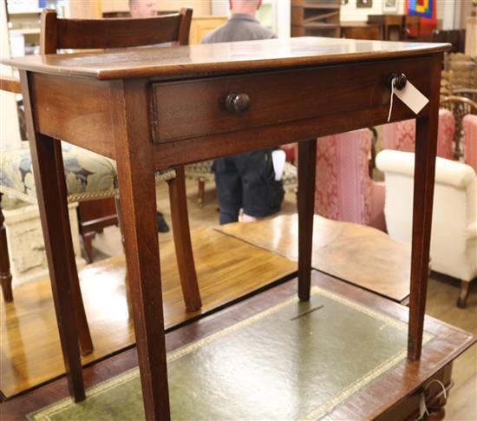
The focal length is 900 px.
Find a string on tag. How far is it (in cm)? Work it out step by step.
Location: (392, 96)
Opposite edges: (388, 121), (394, 77)
Size in pixels = sqrt((394 - 388)^2 + (121 - 77)^2) = 44 px
True size: about 8.8 cm
Distance from the camera = focal length * true size / size in pixels = 900 * 8.8 / 44 = 180.0 cm
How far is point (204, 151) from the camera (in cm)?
155.5
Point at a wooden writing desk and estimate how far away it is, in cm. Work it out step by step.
Location: (203, 128)
Opposite edges: (40, 197), (439, 82)
Size in pixels = sqrt((439 - 40)^2 + (197 - 82)^2) = 415 px
True size: about 74.0 cm
Distance from the camera = focal length * true size / size in pixels = 900 * 74.0 / 415 = 160.5 cm
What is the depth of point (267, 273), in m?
2.54
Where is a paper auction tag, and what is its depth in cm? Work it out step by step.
Location: (411, 97)
Opposite edges: (395, 88), (423, 107)
Size in pixels = sqrt((423 - 395)^2 + (107 - 88)^2) = 34 px
True size: about 7.0 cm
Distance from the camera = focal length * true size / size in pixels = 900 * 7.0 / 34 = 185.3 cm
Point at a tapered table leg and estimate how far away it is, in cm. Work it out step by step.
Location: (57, 240)
Opposite edges: (23, 71), (81, 399)
Size in pixels = sqrt((81 - 23)^2 + (399 - 71)^2) = 333 px
True size: about 67.4 cm
Distance from the camera = focal length * true size / size in pixels = 900 * 67.4 / 333 = 182.2 cm
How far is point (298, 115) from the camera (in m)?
1.67
